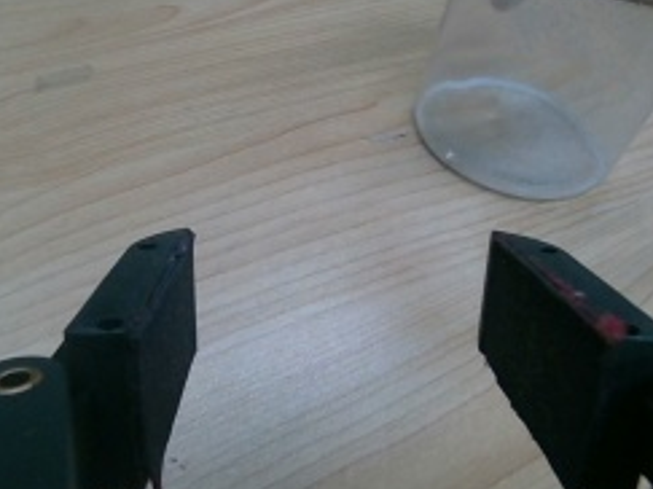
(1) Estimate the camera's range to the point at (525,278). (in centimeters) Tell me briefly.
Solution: That's 9.0 cm.
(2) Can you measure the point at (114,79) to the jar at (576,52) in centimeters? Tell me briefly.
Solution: 16.2 cm or so.
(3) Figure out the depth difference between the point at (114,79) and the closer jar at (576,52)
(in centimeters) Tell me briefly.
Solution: Just about 4.3 cm.
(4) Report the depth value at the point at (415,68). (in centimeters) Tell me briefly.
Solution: About 26.0 cm from the camera.
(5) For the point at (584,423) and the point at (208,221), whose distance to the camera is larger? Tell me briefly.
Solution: Looks like the point at (208,221).
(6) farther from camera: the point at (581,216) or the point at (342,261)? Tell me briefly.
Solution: The point at (581,216) is the farther one.
